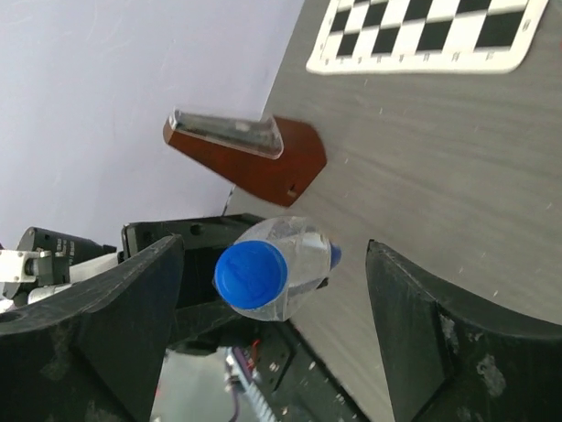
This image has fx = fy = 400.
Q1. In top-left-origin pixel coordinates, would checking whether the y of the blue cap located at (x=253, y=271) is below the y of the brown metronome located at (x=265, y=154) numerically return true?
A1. no

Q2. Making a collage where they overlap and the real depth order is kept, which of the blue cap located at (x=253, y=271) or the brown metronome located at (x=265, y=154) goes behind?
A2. the brown metronome

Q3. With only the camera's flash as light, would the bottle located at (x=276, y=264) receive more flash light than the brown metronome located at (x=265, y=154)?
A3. yes

